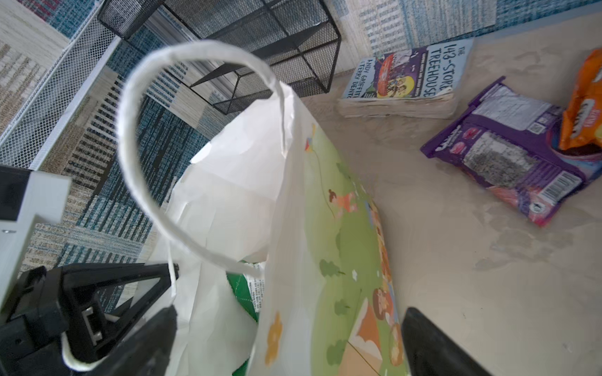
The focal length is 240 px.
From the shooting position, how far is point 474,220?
31.3 cm

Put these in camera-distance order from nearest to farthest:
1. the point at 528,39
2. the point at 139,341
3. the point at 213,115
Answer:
the point at 139,341
the point at 528,39
the point at 213,115

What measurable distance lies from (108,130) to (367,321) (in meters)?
0.623

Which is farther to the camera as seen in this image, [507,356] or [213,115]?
[213,115]

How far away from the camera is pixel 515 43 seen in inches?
14.66

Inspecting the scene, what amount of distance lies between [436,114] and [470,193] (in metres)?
0.129

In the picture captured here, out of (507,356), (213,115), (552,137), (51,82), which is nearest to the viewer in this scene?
(507,356)

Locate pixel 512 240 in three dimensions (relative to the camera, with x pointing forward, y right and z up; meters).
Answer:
(0.286, 0.243, -0.057)

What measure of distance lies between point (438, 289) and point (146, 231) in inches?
24.75

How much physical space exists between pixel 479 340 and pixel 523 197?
15.6 cm

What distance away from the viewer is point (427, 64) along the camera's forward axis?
41.1 cm

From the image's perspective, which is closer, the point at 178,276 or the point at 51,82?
the point at 178,276

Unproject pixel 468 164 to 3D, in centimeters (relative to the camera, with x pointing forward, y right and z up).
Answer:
(31.6, 21.3, 2.8)

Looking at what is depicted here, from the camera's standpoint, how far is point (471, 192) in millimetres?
327

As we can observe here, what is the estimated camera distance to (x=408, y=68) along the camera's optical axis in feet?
1.409

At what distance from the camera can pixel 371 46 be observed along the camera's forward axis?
502 mm

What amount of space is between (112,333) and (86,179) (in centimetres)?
45.5

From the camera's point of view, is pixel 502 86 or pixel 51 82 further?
pixel 51 82

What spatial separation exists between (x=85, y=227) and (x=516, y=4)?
872 mm

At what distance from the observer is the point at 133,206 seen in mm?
555

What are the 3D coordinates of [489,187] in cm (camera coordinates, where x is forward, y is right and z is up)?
(30.2, 23.0, 0.1)

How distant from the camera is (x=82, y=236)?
0.481m

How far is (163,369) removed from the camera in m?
0.083
